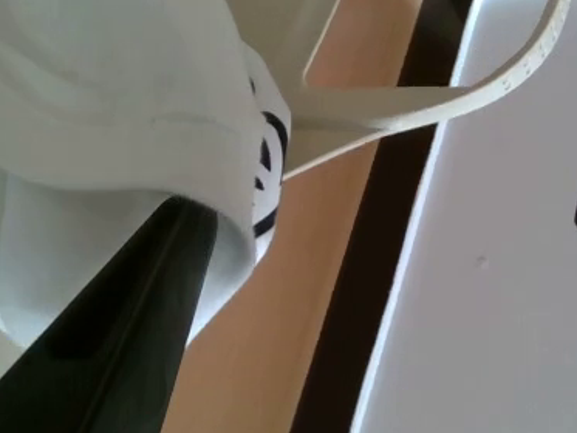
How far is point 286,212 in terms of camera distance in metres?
0.684

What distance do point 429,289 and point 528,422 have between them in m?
0.205

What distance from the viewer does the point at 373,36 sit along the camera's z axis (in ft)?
2.487

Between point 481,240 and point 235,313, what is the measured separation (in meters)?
0.331

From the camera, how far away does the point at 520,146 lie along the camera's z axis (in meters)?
0.640

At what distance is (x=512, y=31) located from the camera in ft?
2.328

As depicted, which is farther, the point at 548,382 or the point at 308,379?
the point at 308,379

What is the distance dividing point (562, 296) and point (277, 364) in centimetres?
38.6

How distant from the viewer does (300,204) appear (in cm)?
70.7

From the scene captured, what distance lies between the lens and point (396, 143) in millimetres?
777

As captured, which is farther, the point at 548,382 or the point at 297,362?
the point at 297,362

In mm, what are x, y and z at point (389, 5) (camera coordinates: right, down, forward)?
(158, -330, 771)

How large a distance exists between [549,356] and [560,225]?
0.158 metres

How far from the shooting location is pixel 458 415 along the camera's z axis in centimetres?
57.3

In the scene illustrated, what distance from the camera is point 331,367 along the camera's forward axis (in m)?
0.717

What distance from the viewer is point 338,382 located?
70.2cm

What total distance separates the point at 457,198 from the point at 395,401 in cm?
28.7

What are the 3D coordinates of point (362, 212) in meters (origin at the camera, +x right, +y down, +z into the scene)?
(0.118, -0.006, 0.779)

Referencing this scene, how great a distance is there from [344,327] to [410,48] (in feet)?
1.540

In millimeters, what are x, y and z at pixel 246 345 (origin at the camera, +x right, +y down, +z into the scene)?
(-52, 168, 662)

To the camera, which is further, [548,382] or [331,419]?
[331,419]
